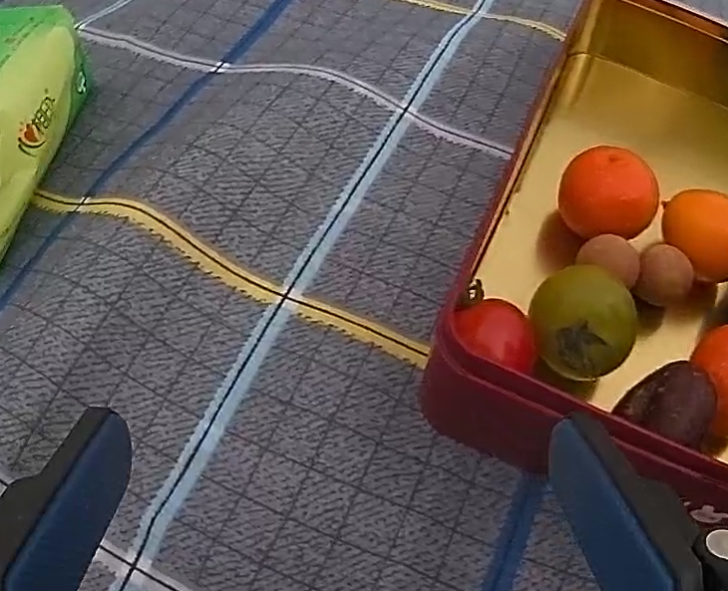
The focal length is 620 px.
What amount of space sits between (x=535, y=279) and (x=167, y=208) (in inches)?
5.55

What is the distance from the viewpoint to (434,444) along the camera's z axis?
19.2cm

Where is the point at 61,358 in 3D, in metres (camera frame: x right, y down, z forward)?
(-0.100, 0.022, 0.185)

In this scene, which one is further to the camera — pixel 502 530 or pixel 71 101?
pixel 71 101

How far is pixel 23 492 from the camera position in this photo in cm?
7.8

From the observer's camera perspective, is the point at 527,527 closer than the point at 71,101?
Yes

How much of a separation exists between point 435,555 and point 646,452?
2.68 inches

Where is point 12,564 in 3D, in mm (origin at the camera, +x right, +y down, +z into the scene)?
(-45, 36, 64)

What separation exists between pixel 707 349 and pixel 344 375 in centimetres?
12.2

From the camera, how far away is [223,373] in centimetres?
20.4

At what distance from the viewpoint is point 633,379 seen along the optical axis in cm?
20.3

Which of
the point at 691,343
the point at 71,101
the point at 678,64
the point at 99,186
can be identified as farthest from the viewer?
the point at 678,64

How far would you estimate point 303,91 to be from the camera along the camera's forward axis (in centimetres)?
26.0

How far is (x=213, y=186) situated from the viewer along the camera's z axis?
22.9 centimetres

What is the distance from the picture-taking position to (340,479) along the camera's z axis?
18.2 cm

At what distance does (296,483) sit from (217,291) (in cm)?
7.7

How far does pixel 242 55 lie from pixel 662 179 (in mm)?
219

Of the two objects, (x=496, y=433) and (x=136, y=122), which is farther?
(x=136, y=122)

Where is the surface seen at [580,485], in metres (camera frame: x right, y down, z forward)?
(0.037, 0.033, 0.098)

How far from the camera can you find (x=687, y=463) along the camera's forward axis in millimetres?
141

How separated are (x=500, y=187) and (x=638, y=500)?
121 millimetres

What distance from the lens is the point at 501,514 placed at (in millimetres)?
179

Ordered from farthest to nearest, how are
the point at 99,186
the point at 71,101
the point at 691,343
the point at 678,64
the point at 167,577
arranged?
the point at 678,64 > the point at 71,101 > the point at 99,186 > the point at 691,343 > the point at 167,577
